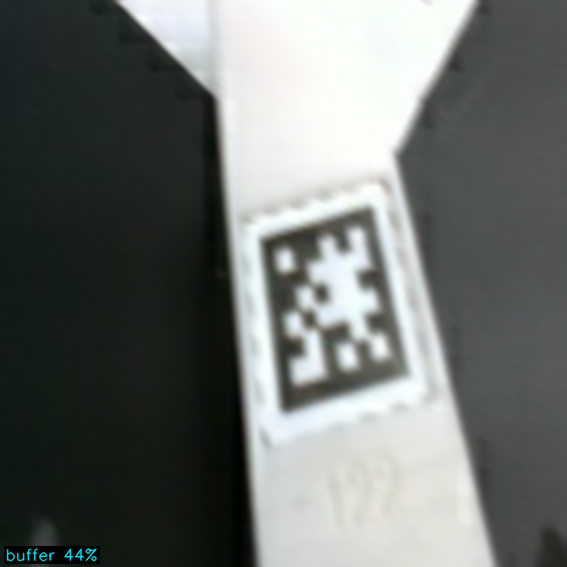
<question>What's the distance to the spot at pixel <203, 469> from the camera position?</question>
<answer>I'd say 4.5in.</answer>
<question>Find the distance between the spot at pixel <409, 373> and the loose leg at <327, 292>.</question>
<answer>Roughly 0.6in in a straight line.</answer>
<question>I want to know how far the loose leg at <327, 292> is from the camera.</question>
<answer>That's 3.5in.</answer>
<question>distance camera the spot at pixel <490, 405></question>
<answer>4.6in from the camera.</answer>
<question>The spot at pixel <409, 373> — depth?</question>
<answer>3.3in from the camera.</answer>
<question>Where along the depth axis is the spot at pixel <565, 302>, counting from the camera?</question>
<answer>Estimated at 4.9in.</answer>
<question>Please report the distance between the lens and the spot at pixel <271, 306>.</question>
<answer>3.5in or so.</answer>
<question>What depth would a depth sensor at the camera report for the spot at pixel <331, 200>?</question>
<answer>It's 3.7in away.</answer>
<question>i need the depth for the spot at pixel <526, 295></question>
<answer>That's 4.9in.</answer>
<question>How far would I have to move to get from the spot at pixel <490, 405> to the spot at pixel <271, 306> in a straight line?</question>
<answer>Roughly 2.1in in a straight line.</answer>
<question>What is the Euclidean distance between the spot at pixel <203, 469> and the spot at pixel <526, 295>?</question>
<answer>~2.9in</answer>
